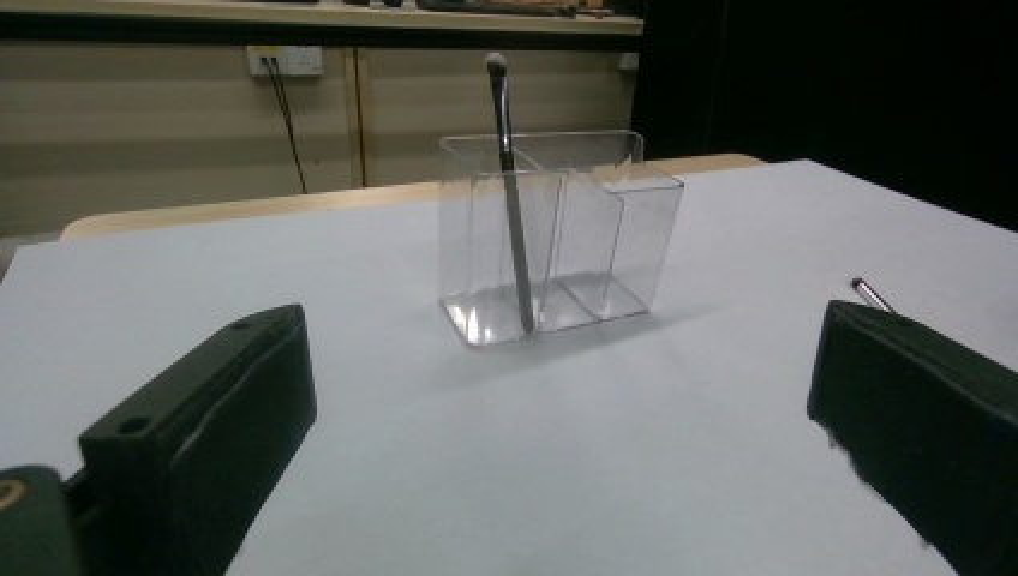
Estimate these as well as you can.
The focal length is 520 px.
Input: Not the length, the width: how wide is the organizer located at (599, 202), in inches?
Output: 5.1 in
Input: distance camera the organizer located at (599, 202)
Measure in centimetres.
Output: 26.7 cm
